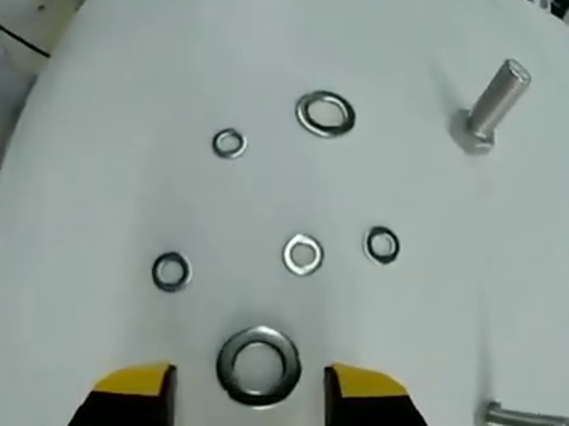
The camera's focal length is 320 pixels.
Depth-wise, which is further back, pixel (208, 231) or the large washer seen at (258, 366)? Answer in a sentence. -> Pixel (208, 231) is farther.
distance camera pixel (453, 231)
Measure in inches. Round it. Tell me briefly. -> Estimated at 6 inches.
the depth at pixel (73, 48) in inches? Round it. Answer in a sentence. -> I'd estimate 8 inches.
